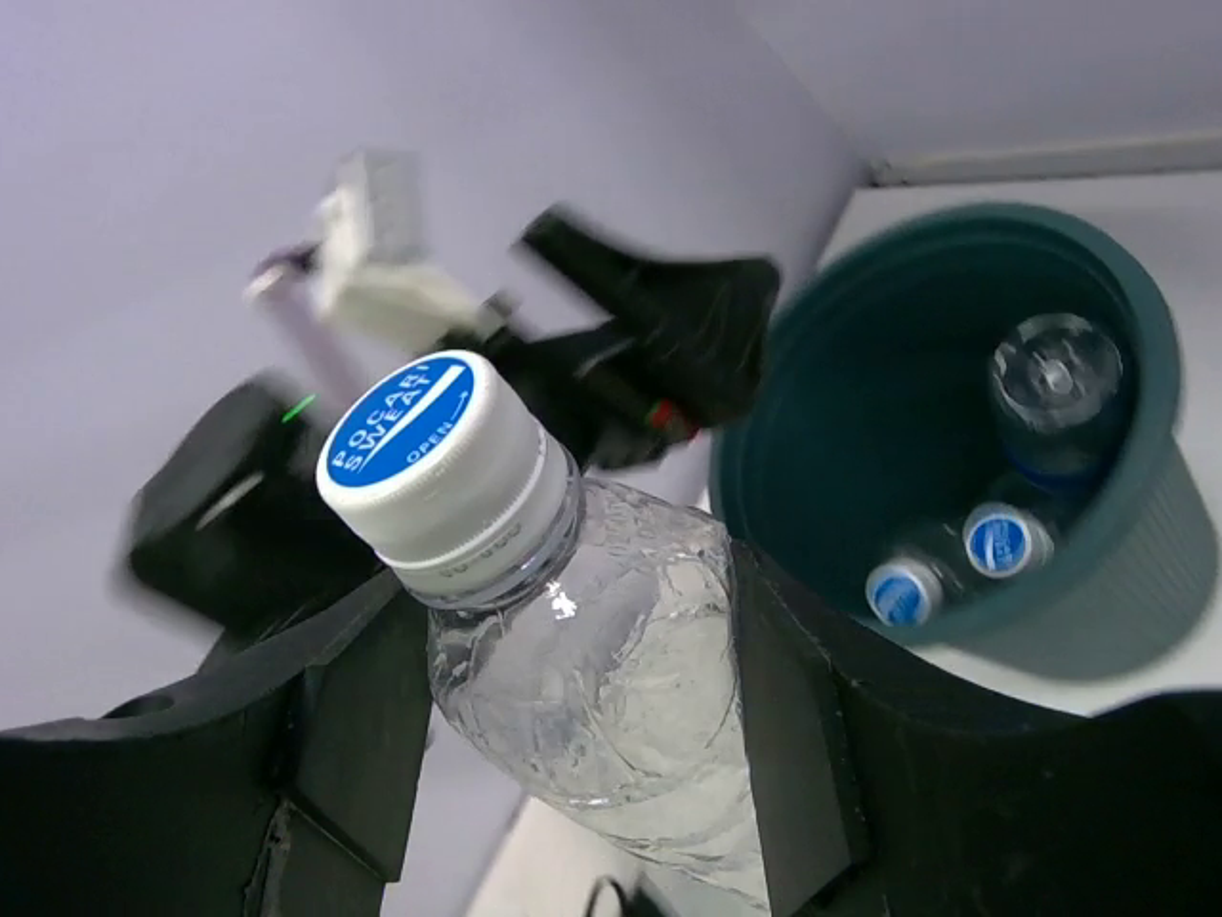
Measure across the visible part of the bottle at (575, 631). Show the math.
True size ≈ 5.7 cm
Edges: (488, 756), (664, 505)
Size in pixels = sqrt((664 - 488)^2 + (756 - 505)^2) = 307 px
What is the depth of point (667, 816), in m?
0.147
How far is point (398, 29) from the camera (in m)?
0.548
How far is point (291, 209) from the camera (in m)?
0.539
